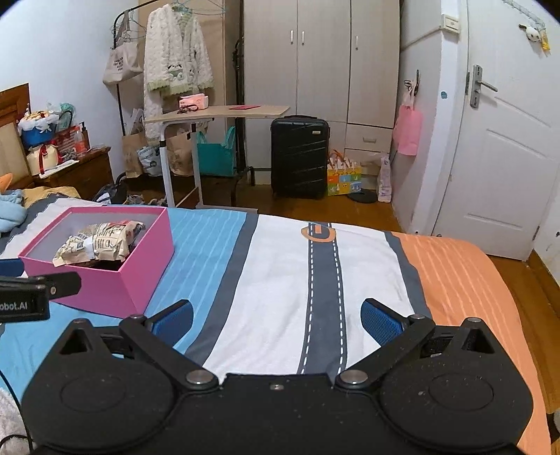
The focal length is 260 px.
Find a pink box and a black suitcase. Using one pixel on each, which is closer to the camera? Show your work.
Pink box: pixel (123, 293), depth ≈ 33.7 cm
Black suitcase: pixel (298, 138), depth ≈ 145.9 cm
Compare the depths: 33.7 < 145.9
Closer: pink box
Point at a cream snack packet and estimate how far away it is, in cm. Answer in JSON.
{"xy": [105, 240], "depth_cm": 34.8}
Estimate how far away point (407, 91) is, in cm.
118.2
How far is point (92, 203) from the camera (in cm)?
75.0
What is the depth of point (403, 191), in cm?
143.9
